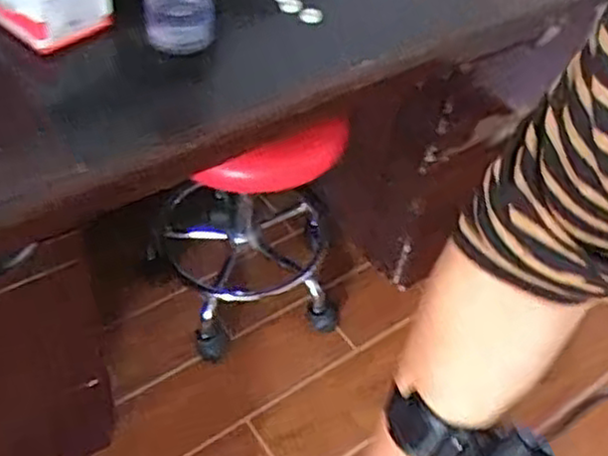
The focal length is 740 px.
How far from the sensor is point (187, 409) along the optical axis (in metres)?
1.368

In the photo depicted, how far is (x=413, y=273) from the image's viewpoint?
4.416 feet

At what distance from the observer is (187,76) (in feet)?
3.211

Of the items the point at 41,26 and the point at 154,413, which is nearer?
the point at 41,26

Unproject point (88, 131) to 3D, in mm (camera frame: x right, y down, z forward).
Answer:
(-280, -125, 946)

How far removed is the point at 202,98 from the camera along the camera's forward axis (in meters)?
1.037

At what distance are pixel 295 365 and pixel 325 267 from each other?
0.657ft

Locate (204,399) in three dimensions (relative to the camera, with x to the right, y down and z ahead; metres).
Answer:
(-0.187, 0.320, 1.398)

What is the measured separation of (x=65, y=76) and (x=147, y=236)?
60.3 centimetres

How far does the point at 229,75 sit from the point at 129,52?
215 millimetres

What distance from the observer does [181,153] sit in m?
0.701

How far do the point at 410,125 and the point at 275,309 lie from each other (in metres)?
0.508

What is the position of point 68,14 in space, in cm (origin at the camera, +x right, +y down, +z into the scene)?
(-25.1, -22.7, 76.5)

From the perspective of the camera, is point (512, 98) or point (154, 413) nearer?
point (512, 98)

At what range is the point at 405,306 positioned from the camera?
1529mm

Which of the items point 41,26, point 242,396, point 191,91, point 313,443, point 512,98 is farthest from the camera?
point 242,396

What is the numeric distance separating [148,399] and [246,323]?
227mm

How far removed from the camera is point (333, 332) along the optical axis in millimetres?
1517

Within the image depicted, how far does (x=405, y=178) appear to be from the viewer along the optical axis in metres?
1.189

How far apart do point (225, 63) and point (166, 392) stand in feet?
2.116

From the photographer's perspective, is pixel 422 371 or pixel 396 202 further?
pixel 396 202

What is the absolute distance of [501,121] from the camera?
1.158m

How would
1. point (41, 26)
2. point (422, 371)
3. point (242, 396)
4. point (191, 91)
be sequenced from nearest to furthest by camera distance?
point (422, 371) → point (41, 26) → point (191, 91) → point (242, 396)
